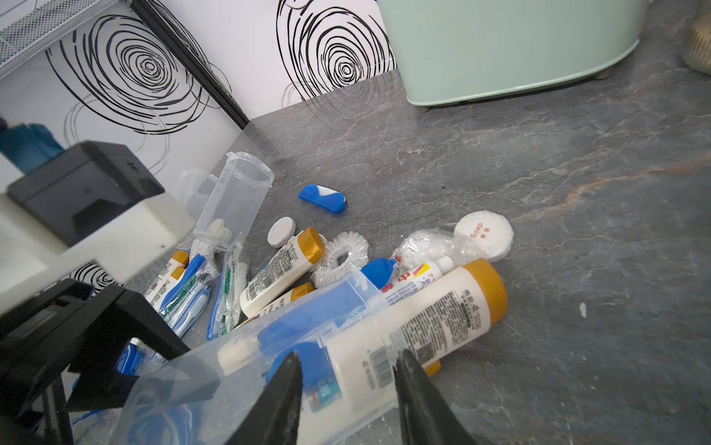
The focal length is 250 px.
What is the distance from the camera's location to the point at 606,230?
0.580 feet

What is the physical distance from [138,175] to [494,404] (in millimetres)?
224

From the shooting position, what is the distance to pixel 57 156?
85mm

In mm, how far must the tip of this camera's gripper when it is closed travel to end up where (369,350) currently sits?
34

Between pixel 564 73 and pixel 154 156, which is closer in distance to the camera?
pixel 564 73

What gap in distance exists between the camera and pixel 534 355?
160 millimetres

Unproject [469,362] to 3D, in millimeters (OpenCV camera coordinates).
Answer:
(85, 92, 174)

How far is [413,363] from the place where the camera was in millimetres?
83

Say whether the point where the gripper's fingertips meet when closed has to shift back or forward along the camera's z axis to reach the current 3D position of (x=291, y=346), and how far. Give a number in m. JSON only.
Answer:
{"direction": "forward", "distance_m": 0.039}

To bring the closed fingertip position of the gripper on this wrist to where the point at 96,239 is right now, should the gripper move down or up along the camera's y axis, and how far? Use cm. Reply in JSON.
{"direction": "up", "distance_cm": 4.5}

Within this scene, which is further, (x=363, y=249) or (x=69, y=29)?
(x=69, y=29)

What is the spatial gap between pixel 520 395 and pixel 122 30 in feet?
3.14

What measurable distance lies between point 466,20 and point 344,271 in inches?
10.20

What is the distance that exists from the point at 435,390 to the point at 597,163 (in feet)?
0.79

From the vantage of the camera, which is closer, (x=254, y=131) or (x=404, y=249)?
(x=404, y=249)

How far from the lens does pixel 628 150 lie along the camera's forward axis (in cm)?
19.8

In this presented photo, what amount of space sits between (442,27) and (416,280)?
0.25 m

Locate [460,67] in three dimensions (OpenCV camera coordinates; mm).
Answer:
(125, -160, 277)

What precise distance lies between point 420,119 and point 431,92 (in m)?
0.04

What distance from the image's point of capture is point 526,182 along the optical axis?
0.742 feet

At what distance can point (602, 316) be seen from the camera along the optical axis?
6.06 inches

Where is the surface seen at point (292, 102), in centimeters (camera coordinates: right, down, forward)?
(-15.7, -31.4, 70.4)

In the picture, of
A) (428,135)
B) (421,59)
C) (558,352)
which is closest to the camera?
(558,352)

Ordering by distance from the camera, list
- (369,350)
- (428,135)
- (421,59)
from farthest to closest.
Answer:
1. (428,135)
2. (421,59)
3. (369,350)

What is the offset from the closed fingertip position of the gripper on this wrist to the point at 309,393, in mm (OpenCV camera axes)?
(-20, 28, 27)

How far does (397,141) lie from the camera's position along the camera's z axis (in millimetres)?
354

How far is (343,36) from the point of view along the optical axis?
1.688 ft
